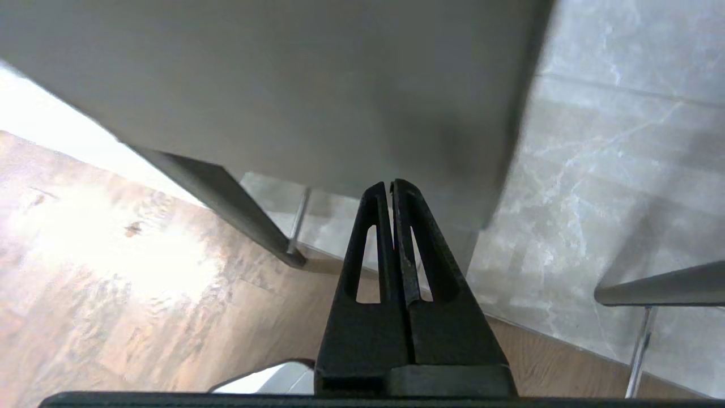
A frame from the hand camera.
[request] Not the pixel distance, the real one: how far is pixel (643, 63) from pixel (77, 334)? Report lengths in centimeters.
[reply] Estimated: 149.3 centimeters.
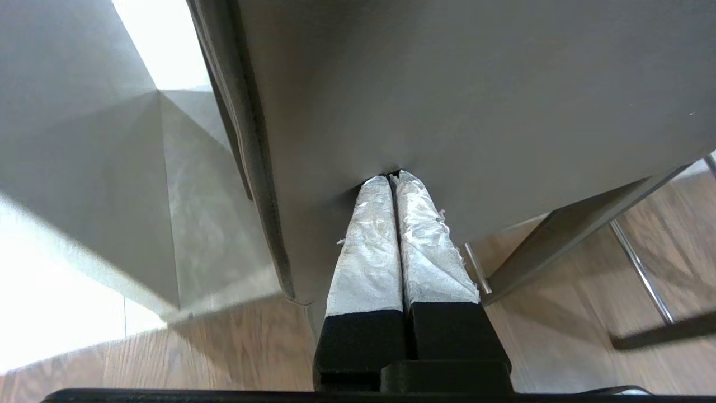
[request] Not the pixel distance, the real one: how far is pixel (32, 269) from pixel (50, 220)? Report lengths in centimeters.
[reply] Estimated: 44.8 centimeters.
